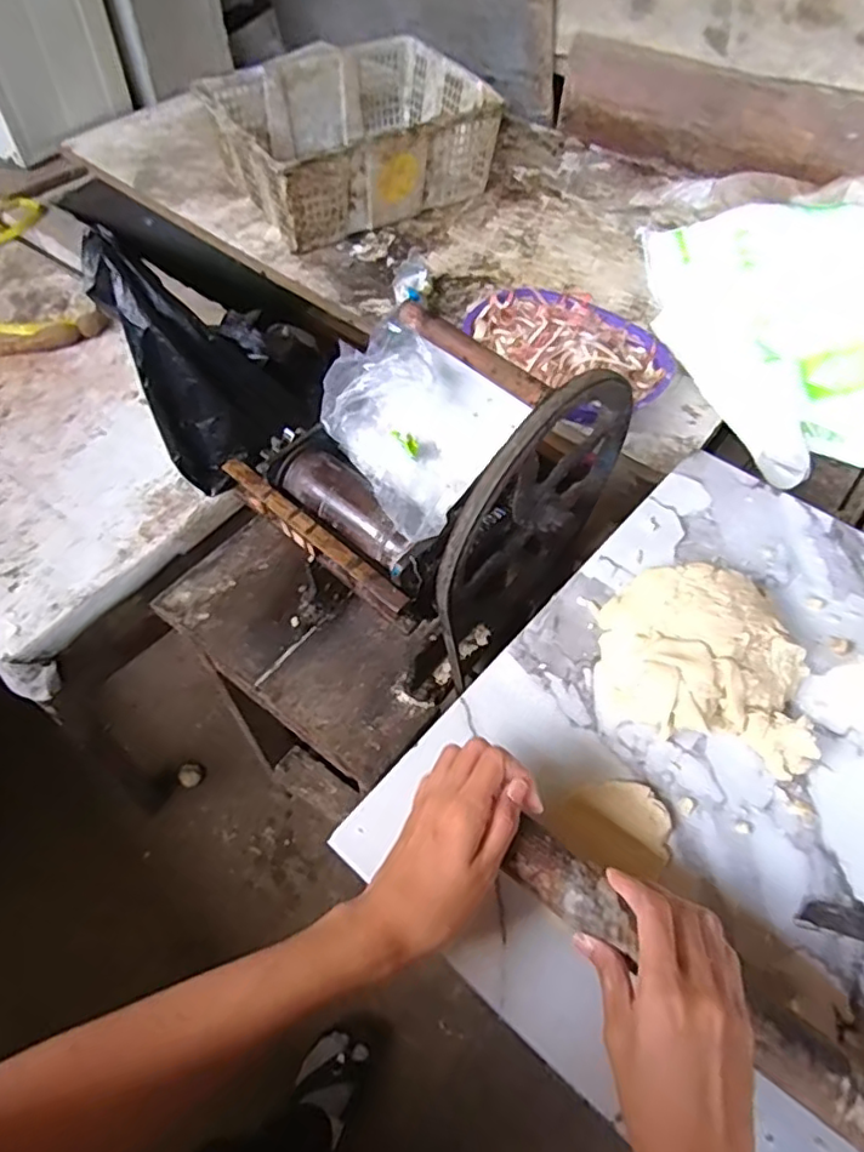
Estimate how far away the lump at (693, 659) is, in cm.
49.6
